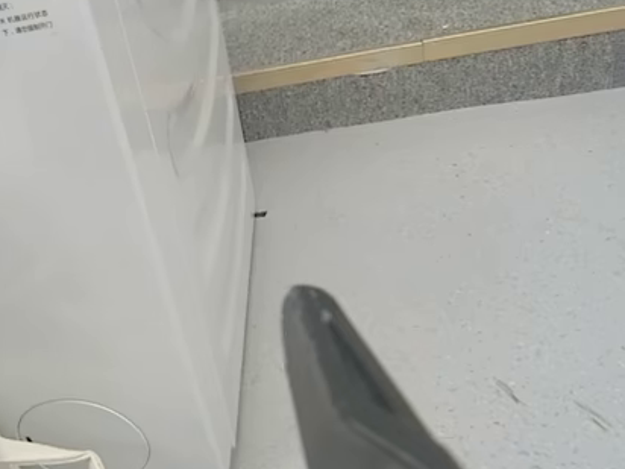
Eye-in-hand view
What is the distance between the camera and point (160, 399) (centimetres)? I'd estimate 56.2 cm.
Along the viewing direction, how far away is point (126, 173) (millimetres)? About 443 mm.
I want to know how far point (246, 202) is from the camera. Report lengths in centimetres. About 88.9 cm from the camera.
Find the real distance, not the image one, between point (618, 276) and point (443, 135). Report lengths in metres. 0.337 m
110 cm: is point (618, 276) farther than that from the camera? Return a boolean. False
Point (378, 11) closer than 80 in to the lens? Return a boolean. True
